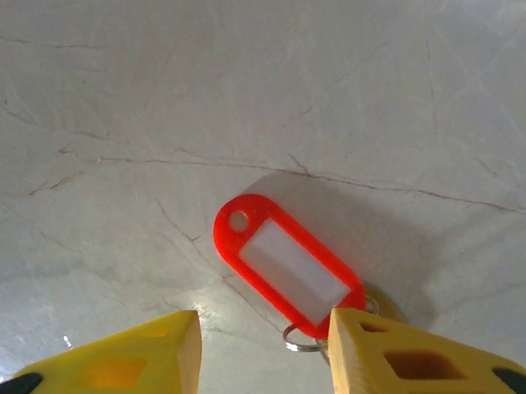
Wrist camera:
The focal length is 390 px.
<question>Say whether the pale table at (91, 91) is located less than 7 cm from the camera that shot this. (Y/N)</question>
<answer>N</answer>
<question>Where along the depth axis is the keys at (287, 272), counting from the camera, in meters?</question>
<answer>0.113 m</answer>
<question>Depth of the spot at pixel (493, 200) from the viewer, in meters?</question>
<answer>0.099 m</answer>
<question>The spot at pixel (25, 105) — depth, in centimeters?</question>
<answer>12.0 cm</answer>
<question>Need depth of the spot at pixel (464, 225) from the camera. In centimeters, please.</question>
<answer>10.2 cm</answer>
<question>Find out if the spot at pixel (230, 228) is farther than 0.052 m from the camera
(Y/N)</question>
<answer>Y</answer>
